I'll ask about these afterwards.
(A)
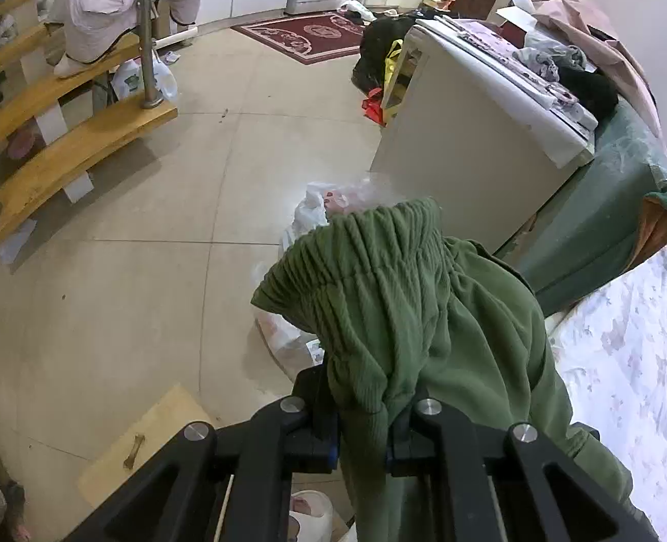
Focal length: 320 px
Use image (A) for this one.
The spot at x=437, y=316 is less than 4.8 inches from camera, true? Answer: Yes.
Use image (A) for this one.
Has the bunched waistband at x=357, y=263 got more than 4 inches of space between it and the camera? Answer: No.
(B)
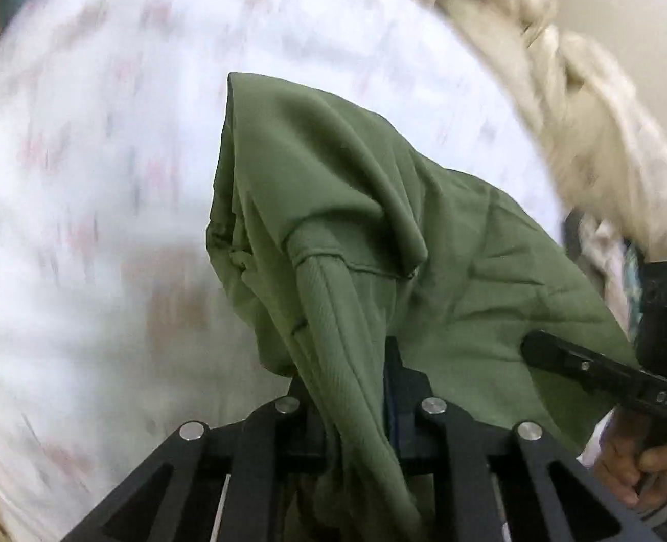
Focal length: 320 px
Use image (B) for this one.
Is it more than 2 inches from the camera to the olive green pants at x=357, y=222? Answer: Yes.
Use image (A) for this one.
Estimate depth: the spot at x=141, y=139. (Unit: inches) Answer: Approx. 35.4 inches.
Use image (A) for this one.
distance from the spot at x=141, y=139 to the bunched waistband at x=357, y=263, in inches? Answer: Approx. 45.9 inches.
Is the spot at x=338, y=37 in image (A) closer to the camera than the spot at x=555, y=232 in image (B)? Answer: No.
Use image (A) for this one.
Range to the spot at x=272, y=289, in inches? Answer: Approx. 3.9 inches.
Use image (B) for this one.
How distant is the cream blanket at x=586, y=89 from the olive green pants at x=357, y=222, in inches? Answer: Approx. 30.7 inches.
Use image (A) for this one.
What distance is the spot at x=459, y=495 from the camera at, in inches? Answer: Approx. 1.8 inches.
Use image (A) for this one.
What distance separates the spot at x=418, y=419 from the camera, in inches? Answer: Approx. 2.9 inches.
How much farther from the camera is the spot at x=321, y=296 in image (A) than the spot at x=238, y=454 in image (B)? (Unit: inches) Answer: 0.9 inches.
